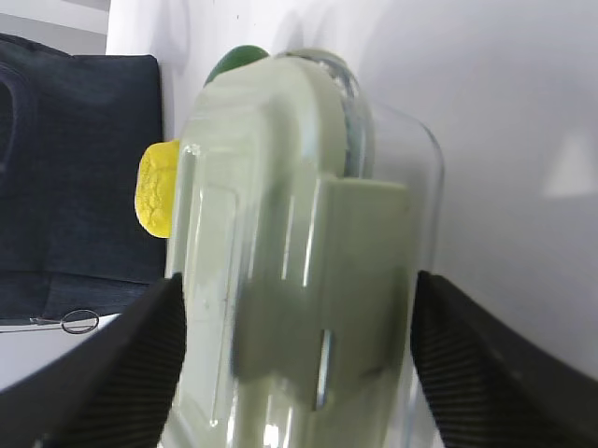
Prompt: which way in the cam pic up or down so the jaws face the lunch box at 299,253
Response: up

